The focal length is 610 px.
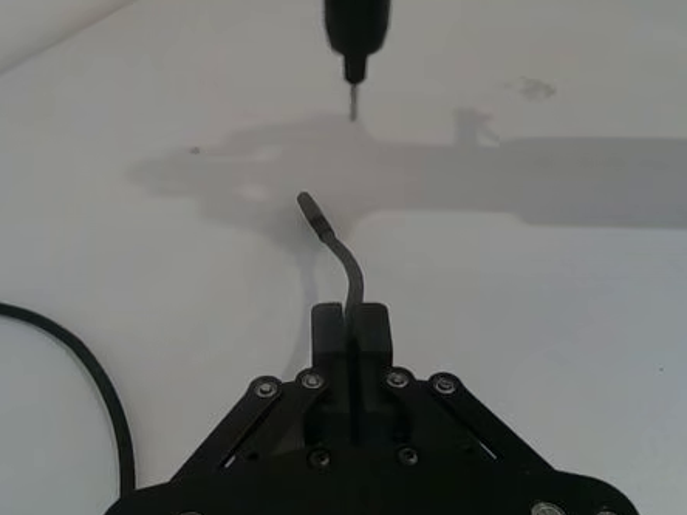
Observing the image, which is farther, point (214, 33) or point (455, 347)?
point (214, 33)

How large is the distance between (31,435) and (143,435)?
1.41 inches

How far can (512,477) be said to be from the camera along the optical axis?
0.102 metres

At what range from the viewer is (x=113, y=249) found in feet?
0.832

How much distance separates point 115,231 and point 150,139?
0.216 feet

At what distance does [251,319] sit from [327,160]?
0.093 meters

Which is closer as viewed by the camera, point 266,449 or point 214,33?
point 266,449

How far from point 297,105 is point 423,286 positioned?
0.442 ft

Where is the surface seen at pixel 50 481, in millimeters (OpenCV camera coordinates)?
(-88, 67, 180)

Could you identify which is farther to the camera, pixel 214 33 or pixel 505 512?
pixel 214 33

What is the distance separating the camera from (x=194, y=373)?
205 millimetres

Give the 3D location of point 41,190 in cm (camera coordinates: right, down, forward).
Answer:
(-14.3, -3.1, 28.4)

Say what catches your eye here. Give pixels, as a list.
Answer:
- cord (344, 259)

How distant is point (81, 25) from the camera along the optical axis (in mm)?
402

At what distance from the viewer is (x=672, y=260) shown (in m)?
0.226

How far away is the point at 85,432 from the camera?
0.191m

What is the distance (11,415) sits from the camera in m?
0.194

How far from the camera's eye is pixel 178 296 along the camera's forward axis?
0.234 meters
